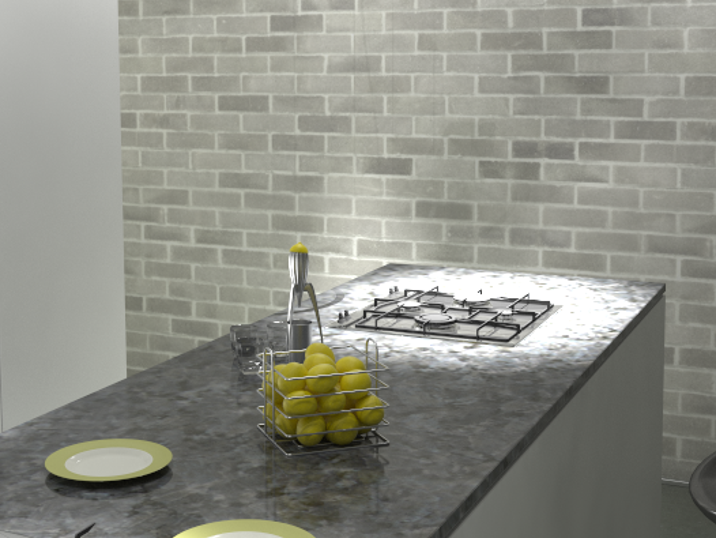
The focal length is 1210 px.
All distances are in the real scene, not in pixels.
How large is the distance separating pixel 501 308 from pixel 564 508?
0.82 metres

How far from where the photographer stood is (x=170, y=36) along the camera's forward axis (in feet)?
17.7

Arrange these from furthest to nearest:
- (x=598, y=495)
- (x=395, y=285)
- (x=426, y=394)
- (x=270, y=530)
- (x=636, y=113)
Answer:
(x=636, y=113), (x=395, y=285), (x=598, y=495), (x=426, y=394), (x=270, y=530)

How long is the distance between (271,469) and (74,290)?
2.20 metres

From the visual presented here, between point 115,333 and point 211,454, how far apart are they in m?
2.29

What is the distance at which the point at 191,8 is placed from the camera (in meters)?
5.34

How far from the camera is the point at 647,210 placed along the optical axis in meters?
4.72

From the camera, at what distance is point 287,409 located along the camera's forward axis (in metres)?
2.15

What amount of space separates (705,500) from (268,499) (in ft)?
3.11

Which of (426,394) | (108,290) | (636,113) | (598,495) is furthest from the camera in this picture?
(636,113)

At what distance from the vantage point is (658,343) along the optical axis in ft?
12.0

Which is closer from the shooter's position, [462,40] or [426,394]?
[426,394]

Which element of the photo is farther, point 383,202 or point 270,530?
point 383,202

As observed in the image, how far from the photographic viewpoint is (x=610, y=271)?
15.8 ft

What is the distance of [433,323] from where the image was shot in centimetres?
305

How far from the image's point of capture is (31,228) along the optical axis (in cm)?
388

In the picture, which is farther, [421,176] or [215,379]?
[421,176]

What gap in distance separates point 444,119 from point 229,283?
1282 millimetres

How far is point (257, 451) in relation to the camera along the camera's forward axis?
7.15ft

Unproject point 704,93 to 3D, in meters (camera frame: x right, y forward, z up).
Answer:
(1.30, 4.56, 0.66)

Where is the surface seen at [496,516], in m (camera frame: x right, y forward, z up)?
(0.24, 2.13, -0.42)

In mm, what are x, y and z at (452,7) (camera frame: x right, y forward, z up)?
(386, 4874, 1064)

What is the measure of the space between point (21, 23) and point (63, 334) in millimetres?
1056
